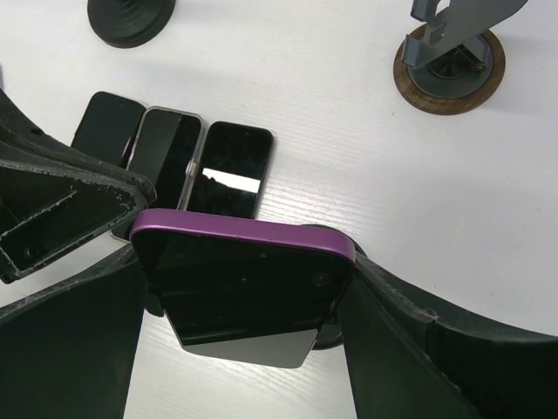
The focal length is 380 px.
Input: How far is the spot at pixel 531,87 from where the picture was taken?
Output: Approximately 35 centimetres.
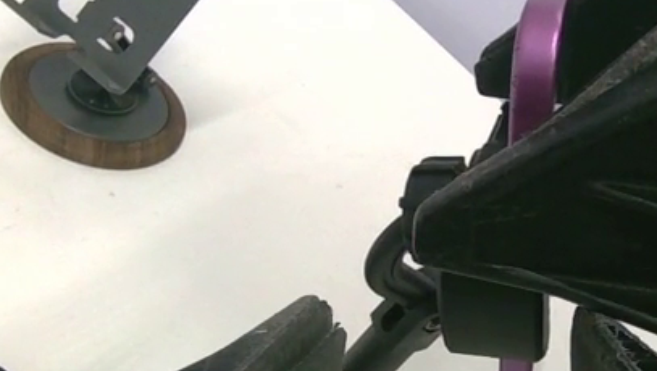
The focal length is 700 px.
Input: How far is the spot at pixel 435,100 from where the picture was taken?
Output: Approximately 61 centimetres.
